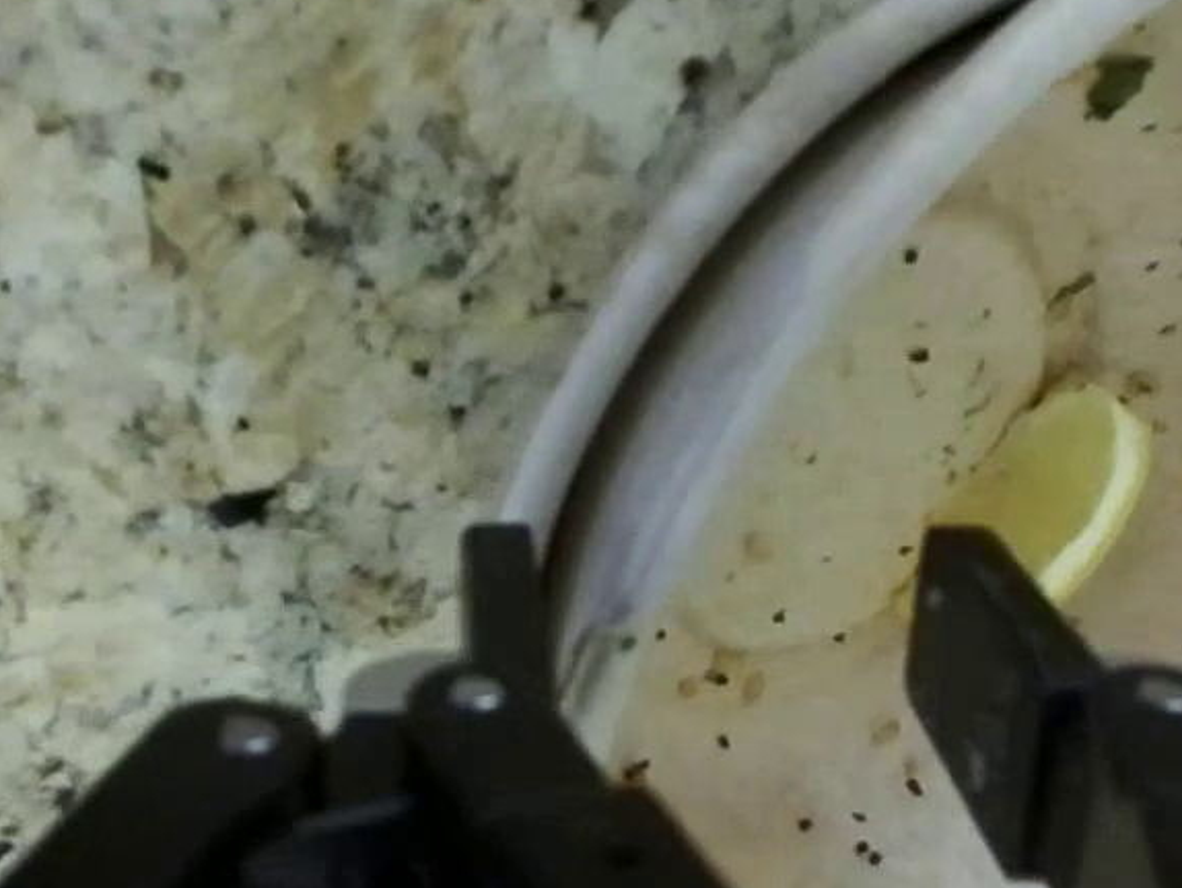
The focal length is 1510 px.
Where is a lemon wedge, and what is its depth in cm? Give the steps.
Location: (1047, 493)
Edges: (1000, 442), (1123, 528)
Apparent span = √((1123 − 1000)² + (528 − 442)²) = 150 px
Actual span ≈ 2.6 cm
Distance = focal length × actual span / apparent span = 1510 × 2.6 / 150 = 26.2 cm
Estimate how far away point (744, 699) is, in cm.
27.7
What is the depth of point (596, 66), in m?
0.224
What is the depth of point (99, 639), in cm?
23.7
